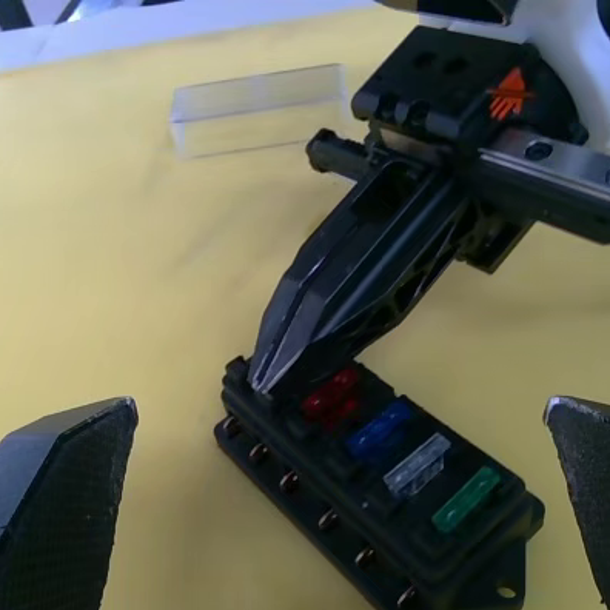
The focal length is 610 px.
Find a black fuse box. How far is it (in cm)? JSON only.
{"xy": [422, 519], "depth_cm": 15.0}
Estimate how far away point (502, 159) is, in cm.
14.7
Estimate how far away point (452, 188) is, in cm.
15.6
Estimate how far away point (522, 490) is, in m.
0.151
